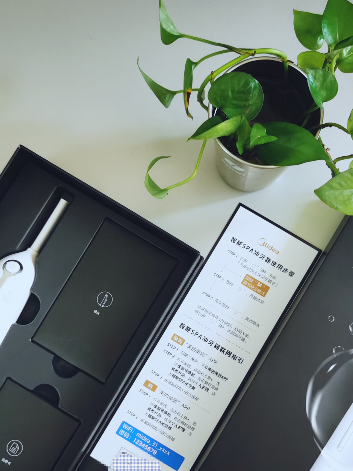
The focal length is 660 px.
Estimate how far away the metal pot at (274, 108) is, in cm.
55.7
